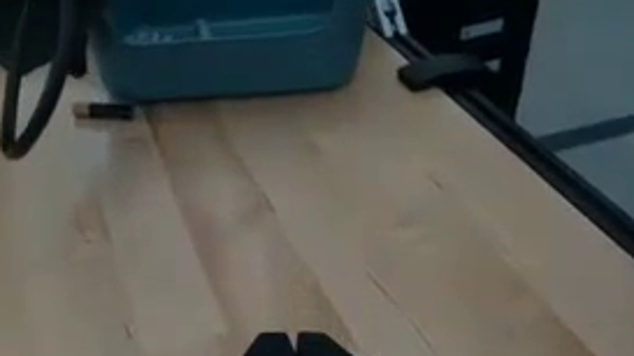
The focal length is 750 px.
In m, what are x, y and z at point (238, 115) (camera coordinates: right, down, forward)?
(-0.055, -0.042, 0.512)

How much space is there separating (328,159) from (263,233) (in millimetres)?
78

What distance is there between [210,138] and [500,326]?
225mm

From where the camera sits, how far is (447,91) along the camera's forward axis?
20.89 inches

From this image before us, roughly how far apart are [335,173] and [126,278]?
5.60 inches

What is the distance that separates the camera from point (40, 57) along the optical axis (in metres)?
0.36

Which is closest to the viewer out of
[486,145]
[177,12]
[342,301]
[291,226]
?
[342,301]

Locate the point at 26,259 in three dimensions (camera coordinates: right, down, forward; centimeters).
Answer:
(-15.9, 4.4, 39.2)

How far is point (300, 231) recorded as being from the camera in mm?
411

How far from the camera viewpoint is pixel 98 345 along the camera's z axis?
0.34m

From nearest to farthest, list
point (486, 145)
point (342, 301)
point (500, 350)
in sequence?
point (500, 350) → point (342, 301) → point (486, 145)

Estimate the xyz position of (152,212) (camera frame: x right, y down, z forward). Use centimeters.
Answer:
(-9.5, 2.0, 42.4)

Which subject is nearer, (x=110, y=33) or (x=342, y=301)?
(x=342, y=301)

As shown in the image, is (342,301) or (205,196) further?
(205,196)

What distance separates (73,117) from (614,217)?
34.5 centimetres

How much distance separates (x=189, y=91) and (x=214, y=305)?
19.0 centimetres

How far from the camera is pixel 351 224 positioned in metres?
0.41

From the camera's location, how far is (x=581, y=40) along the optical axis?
96.43 inches

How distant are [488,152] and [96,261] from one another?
24.0 cm

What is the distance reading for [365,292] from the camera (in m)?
0.37

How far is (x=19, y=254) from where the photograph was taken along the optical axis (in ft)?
1.30

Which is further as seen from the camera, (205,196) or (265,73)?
(265,73)

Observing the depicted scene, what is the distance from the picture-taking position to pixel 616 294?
0.37 meters
